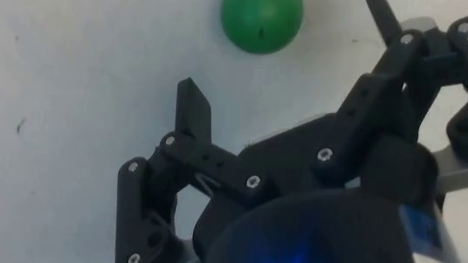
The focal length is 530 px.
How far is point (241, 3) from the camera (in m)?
0.263
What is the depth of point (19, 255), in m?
0.462
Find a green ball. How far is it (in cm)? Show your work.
Location: (263, 3)
Opposite edges: (221, 10), (302, 10)
Apparent size = 302 - 221 = 81 px
Actual size ≈ 4.1 cm
Depth = focal length · actual size / apparent size = 530 · 4.1 / 81 = 26.8 cm
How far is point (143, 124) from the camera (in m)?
0.361
